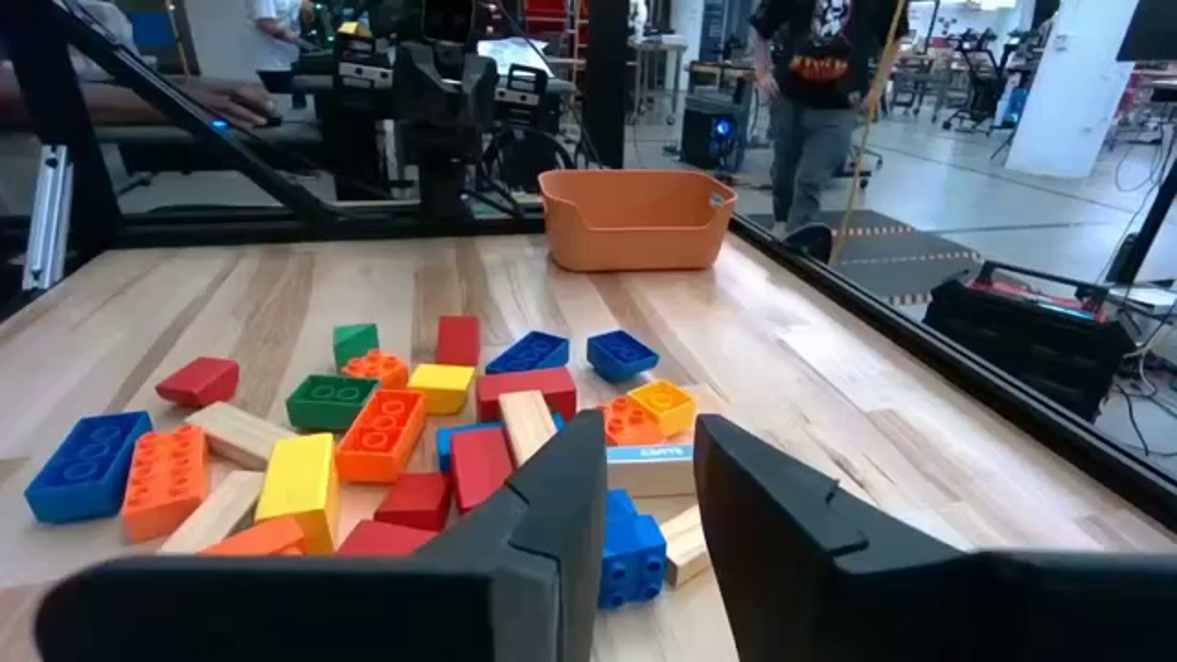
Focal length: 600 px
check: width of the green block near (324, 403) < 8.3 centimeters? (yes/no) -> yes
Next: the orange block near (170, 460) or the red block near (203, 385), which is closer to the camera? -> orange block
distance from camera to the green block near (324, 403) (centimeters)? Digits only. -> 35.6
